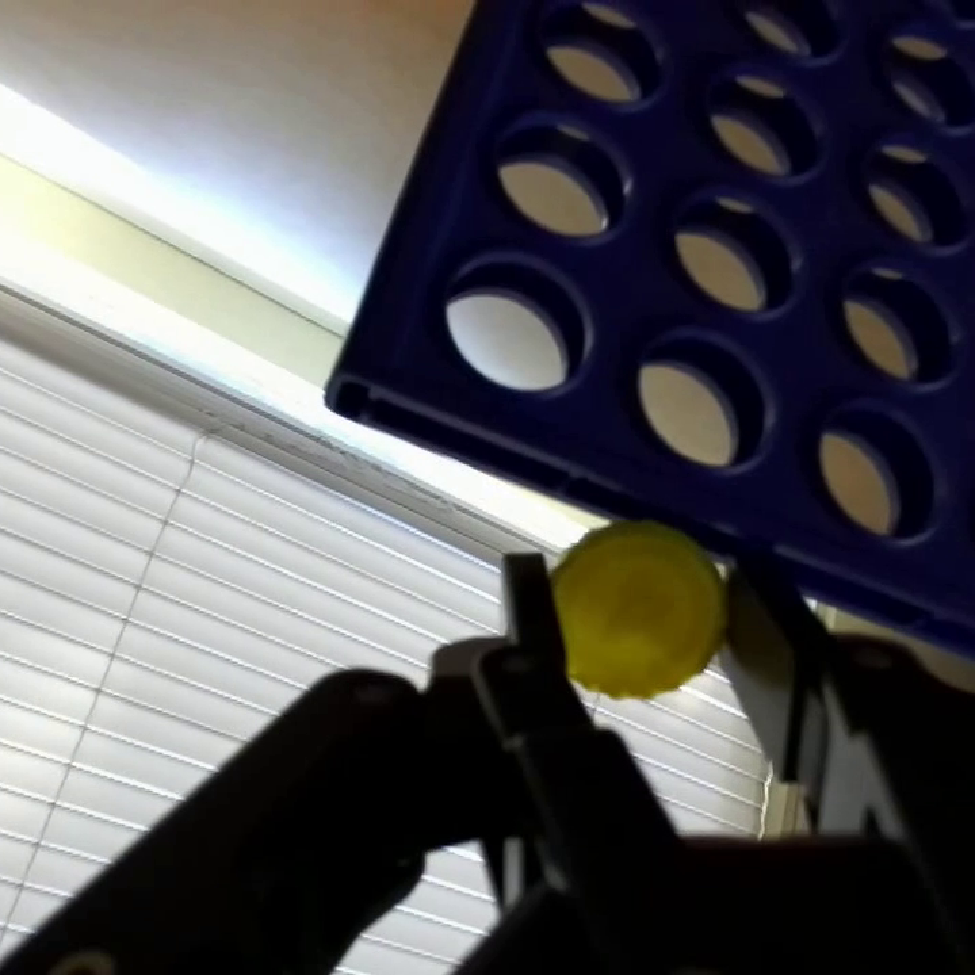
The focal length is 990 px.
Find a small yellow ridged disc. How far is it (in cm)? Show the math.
Location: (635, 577)
Edge pixels: (624, 523), (658, 694)
Apparent size = sqrt((658 - 624)^2 + (694 - 523)^2) = 174 px
Actual size: about 2.7 cm
Distance = focal length * actual size / apparent size = 990 * 2.7 / 174 = 15.4 cm
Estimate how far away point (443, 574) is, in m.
0.68
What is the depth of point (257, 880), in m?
0.09
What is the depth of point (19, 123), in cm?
56.7
